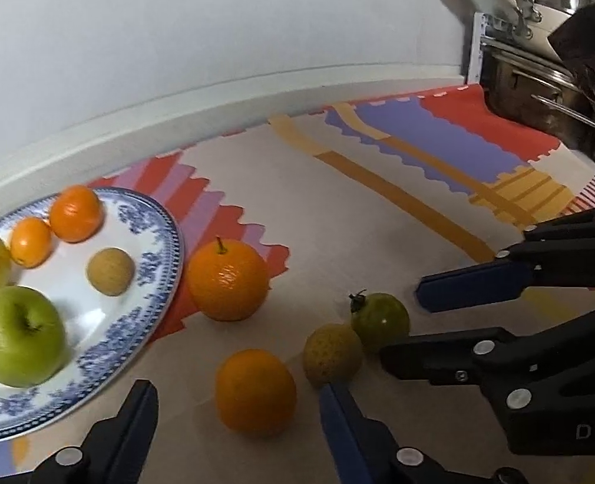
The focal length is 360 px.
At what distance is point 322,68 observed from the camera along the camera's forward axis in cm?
39.5

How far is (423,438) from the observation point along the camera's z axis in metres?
0.13

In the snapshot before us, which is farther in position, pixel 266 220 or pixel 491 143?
pixel 491 143

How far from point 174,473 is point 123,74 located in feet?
1.00

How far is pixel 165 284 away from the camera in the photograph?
0.18 metres

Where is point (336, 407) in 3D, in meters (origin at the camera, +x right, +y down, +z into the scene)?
(0.012, 0.045, 0.094)

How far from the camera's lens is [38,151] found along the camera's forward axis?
0.821ft

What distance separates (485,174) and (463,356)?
27.4 cm

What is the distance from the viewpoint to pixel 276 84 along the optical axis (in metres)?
0.36

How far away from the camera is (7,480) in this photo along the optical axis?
4.9cm

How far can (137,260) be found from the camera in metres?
0.20

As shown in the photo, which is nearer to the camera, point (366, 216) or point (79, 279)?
point (79, 279)

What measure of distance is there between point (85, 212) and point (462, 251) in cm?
25.5

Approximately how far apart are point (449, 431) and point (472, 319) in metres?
0.07

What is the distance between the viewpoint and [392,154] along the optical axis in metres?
0.34

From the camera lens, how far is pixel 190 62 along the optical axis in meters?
0.30

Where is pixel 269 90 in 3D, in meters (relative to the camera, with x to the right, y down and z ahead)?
(-0.024, -0.161, 0.360)

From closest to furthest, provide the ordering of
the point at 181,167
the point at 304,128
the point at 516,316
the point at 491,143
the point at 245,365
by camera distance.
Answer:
the point at 245,365 → the point at 516,316 → the point at 181,167 → the point at 304,128 → the point at 491,143

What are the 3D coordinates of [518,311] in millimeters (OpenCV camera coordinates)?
(136, 36, 187)

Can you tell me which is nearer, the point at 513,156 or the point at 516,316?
the point at 516,316

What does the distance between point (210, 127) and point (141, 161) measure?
0.249 ft

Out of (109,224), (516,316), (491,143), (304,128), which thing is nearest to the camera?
(516,316)

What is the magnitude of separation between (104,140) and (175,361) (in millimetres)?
220
